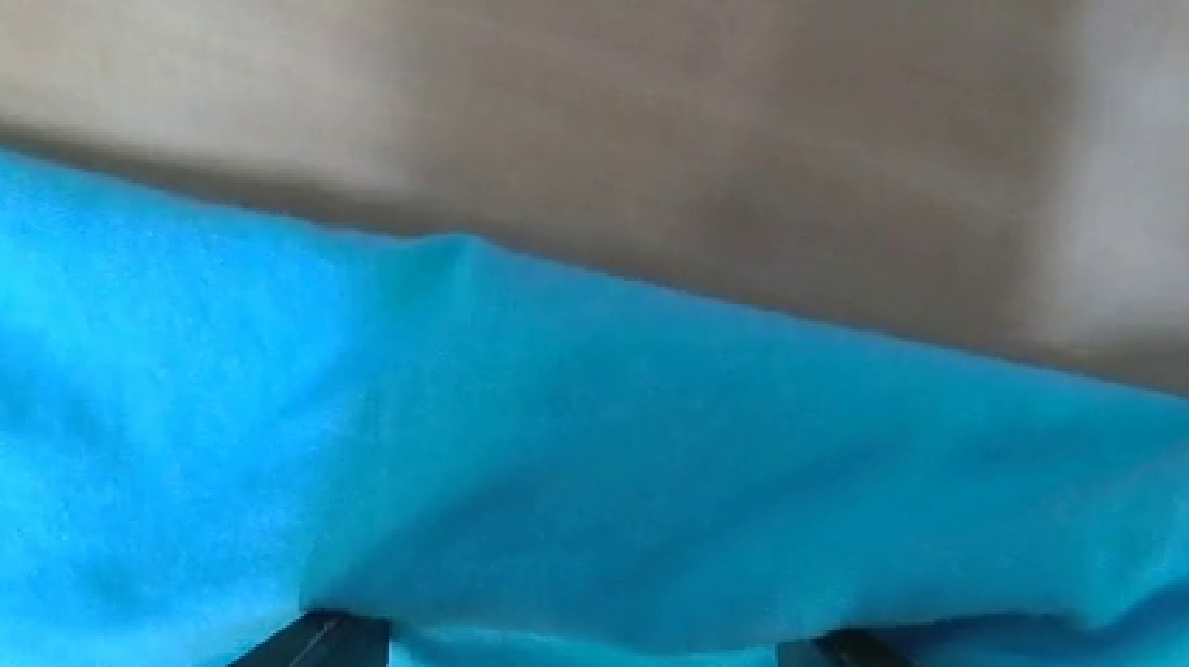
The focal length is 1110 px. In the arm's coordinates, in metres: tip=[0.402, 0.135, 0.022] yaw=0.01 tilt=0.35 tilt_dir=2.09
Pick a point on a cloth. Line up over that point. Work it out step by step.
Cloth: pixel (43, 429)
Where the gripper would land: (575, 615)
Gap right in the image ≈ -0.070 m
Gap up in the image ≈ 0.025 m
Image right, in the arm's axes = (cos(yaw), sin(yaw)) = (cos(0.01), sin(0.01)) = (1.000, 0.010)
Image up, in the arm's axes = (-sin(yaw), cos(yaw)) = (-0.010, 1.000)
Move = gap right × image right + gap up × image up = -0.070 × (1.000, 0.010) + 0.025 × (-0.010, 1.000) = (-0.070, 0.024) m
Target = tip + move = (0.402, 0.135) + (-0.070, 0.024) = (0.332, 0.159) m
Length of the move = √((-0.070)² + 0.024²) = 0.074 m
Lined up to begin with (within 0.02 m)? 0.074 ≥ 0.02, so no
